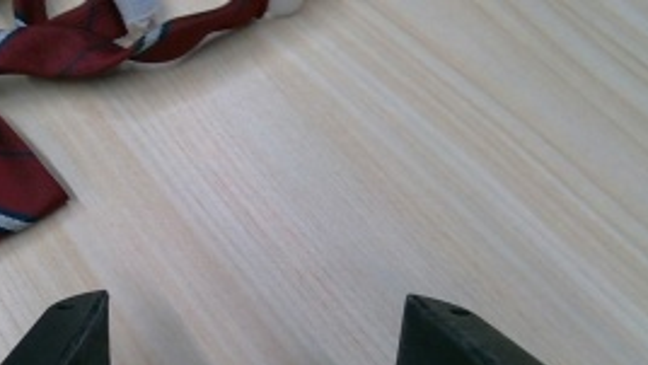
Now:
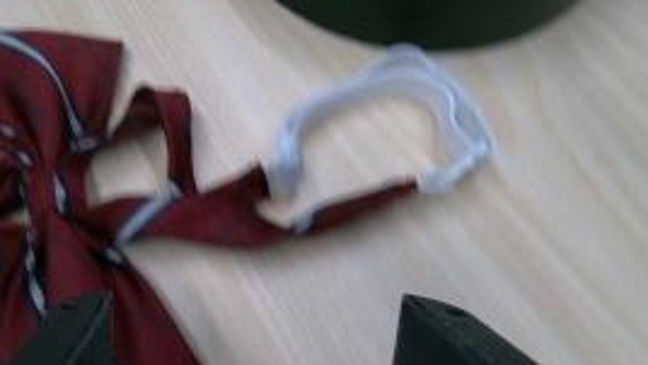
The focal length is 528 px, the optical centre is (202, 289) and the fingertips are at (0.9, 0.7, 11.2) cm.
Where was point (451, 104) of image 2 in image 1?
out of view
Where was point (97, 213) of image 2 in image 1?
out of view
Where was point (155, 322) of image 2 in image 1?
[15, 159]
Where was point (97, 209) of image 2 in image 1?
out of view
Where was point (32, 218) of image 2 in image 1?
out of view
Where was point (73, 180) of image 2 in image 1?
out of view
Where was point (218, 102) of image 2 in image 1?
out of view
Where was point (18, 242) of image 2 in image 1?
out of view
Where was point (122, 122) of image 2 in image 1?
out of view
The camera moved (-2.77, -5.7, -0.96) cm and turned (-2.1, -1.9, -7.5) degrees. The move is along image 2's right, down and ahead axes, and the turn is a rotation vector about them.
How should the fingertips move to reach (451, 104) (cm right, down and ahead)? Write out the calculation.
Match in image 1: out of view, so can't triangulate
Estimated depth ≈ 17.7 cm
Right of the camera = (x - centre x) * depth / focal length = (451 - 202) * 17.7 / 528 = 8.3 cm
Down from the camera = (y - centre y) * depth / focal length = (104 - 289) * 17.7 / 528 = -6.2 cm
Offset = (right, down, depth) - fingertips = (8.3, -6.2, 17.7) - (0.9, 0.7, 11.2) = (7.4, -6.9, 6.5) cm
Between the fingers? no
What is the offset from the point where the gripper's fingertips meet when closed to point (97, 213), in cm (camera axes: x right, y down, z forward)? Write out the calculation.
Match in image 1: out of view, so can't triangulate
Estimated depth ≈ 15.4 cm
Right of the camera = (x - centre x) * depth / focal length = (97 - 202) * 15.4 / 528 = -3.1 cm
Down from the camera = (y - centre y) * depth / focal length = (213 - 289) * 15.4 / 528 = -2.2 cm
Offset = (right, down, depth) - fingertips = (-3.1, -2.2, 15.4) - (0.9, 0.7, 11.2) = (-4.0, -2.9, 4.2) cm
Between the fingers? no
